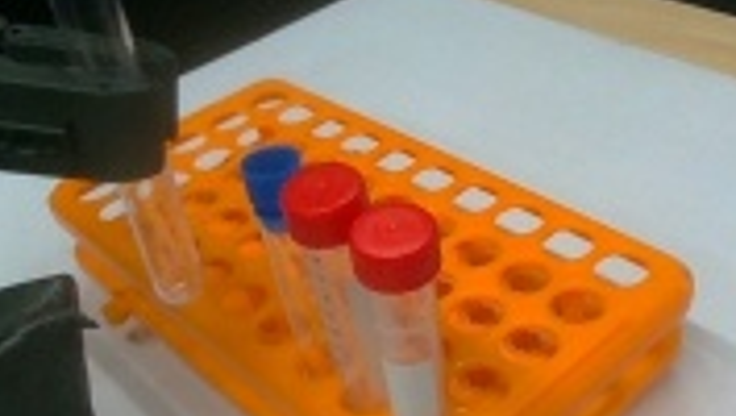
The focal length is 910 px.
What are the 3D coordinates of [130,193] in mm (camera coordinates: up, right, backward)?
(3, -55, -218)

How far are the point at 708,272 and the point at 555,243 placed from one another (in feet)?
0.209

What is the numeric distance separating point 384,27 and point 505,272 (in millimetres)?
321

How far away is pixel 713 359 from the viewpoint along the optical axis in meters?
0.310

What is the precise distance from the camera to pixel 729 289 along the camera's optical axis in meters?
0.338

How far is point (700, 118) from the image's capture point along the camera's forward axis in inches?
17.18

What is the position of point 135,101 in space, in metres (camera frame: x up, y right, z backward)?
(0.023, -0.050, -0.202)

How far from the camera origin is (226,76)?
570mm

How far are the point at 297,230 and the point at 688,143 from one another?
271mm

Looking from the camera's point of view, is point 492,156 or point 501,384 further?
point 492,156

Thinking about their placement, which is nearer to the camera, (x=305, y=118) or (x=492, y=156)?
(x=305, y=118)

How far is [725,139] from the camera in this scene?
0.420m

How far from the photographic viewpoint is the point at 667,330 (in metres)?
0.278

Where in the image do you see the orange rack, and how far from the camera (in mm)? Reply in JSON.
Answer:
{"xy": [555, 318], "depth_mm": 273}

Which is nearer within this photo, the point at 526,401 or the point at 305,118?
the point at 526,401

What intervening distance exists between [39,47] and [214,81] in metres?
0.353

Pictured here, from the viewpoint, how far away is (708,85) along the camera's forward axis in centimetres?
46.1

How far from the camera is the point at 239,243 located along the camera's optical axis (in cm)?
34.4
